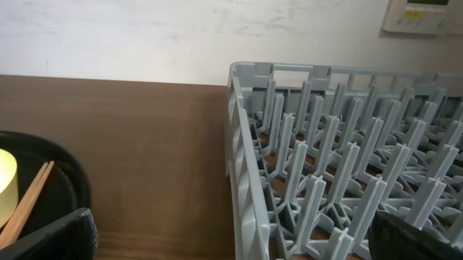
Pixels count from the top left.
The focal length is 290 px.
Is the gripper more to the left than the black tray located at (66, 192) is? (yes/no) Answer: no
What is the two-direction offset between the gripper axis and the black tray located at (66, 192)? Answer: left by 186 millimetres, then down by 136 millimetres
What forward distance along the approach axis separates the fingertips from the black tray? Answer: 184 millimetres
